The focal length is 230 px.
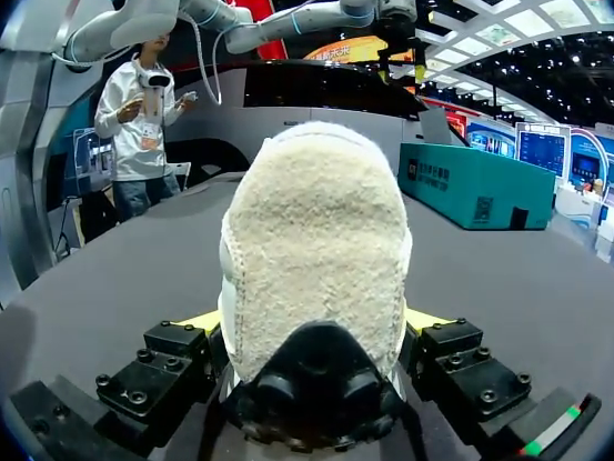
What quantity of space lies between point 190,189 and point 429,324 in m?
0.655

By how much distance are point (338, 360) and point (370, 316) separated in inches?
0.66

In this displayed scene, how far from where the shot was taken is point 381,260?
0.067 meters

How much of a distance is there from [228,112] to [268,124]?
19.62 inches

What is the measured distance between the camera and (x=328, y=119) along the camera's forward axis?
2312 millimetres

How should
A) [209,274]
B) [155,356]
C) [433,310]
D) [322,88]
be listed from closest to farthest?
[155,356] → [433,310] → [209,274] → [322,88]

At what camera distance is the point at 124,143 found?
2.667ft

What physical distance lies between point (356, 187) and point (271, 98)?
2.633 meters

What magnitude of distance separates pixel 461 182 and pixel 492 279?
216 mm

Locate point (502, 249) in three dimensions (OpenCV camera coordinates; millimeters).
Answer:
(295, 31, 265)

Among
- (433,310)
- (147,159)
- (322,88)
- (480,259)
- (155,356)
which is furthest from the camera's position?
(322,88)

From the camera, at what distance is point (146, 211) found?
40.4 centimetres

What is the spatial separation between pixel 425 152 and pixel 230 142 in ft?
7.715

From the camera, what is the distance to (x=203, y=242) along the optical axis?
282mm

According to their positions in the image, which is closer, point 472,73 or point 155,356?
point 155,356

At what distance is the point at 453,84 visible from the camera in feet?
13.634

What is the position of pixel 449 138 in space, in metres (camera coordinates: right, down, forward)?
(0.481, -0.312, 0.651)

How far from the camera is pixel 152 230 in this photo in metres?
0.314

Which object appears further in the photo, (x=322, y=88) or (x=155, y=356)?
(x=322, y=88)

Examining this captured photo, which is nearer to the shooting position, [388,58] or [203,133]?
[388,58]

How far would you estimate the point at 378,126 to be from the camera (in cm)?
232.7

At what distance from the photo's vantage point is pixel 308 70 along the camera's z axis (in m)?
2.130

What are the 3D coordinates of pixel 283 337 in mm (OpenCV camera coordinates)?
(-7, 31, 64)
